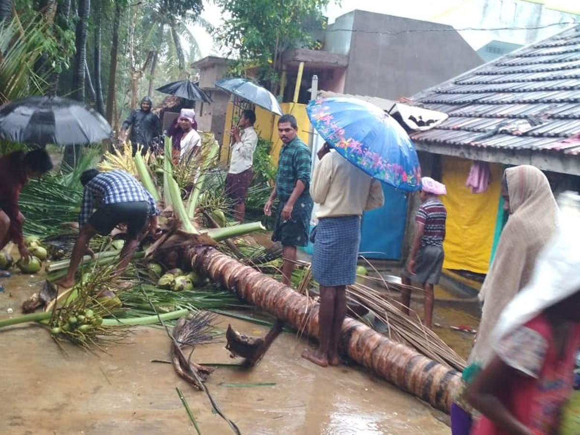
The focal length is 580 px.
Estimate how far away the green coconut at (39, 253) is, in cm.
586.7
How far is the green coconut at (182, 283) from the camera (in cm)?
554.7
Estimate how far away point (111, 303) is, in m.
4.50
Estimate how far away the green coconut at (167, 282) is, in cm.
549.6
